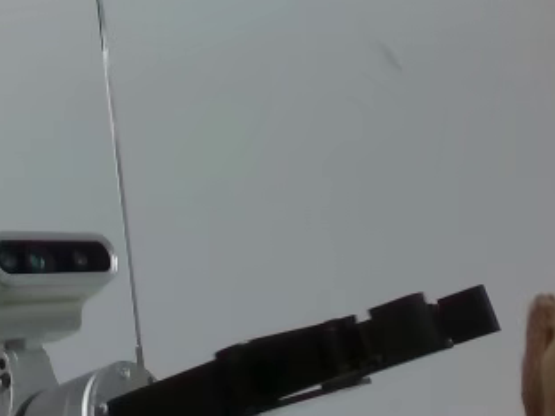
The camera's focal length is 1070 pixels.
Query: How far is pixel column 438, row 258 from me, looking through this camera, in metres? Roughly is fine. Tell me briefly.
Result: Close to 0.99 m.
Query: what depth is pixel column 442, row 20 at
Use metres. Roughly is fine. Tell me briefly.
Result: It's 1.00 m away.
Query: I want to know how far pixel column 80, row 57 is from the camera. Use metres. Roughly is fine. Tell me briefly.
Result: Pixel column 80, row 57 sits about 0.92 m away.
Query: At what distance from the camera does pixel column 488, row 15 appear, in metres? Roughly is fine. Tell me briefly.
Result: It's roughly 1.01 m from the lens.
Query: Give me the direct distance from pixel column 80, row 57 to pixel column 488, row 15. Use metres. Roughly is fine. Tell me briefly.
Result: approx 0.38 m
